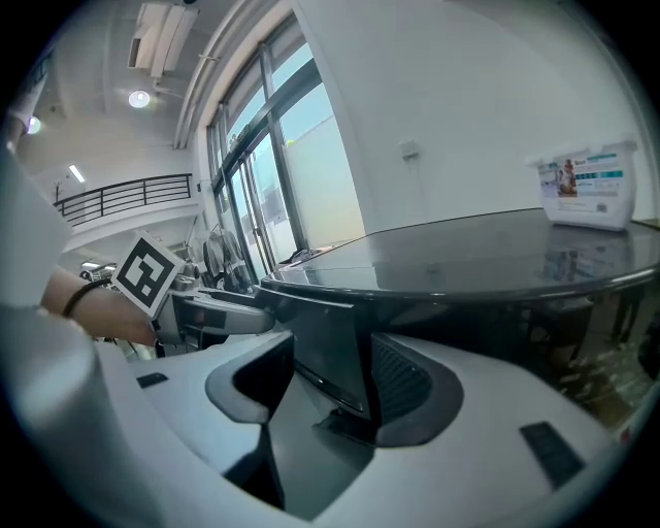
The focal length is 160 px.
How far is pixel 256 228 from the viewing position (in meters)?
2.43

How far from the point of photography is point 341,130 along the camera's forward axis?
86.2 cm

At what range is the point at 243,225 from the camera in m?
2.79

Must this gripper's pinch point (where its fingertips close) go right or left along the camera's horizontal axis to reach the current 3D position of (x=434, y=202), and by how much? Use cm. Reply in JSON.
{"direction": "right", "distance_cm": 54.7}

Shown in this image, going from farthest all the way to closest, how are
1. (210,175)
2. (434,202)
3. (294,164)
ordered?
(210,175), (294,164), (434,202)

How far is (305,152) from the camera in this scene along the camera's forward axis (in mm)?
1498

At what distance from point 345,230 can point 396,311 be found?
1.44 metres

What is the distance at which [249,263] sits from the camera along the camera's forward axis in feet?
9.93

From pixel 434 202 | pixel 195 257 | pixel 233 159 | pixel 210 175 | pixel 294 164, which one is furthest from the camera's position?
pixel 195 257

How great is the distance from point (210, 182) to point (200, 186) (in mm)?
296

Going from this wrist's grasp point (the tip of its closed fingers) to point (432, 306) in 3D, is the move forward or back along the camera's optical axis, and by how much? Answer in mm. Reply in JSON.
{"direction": "back", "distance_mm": 36}

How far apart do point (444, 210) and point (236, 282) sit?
3291 millimetres

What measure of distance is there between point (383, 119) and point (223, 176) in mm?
3353

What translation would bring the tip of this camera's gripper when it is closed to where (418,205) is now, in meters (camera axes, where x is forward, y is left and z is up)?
(0.668, -0.477, 0.343)

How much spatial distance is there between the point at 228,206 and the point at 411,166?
3.75 m

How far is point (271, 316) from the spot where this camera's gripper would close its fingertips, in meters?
0.10

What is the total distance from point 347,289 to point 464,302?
0.232 feet

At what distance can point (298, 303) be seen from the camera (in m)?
0.12

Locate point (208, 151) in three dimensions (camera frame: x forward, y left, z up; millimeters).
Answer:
(3152, 3443, 2993)

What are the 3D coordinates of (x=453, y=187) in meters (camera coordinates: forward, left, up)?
(0.639, -0.614, 0.363)

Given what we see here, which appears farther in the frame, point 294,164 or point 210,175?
point 210,175

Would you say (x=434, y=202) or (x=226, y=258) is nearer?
(x=434, y=202)

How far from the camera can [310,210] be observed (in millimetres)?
1689

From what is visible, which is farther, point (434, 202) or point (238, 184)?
point (238, 184)

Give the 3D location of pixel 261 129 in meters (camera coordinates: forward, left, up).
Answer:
(1.724, 1.004, 1.825)

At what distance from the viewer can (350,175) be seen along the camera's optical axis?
129.4 cm

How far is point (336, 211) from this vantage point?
1.49 meters
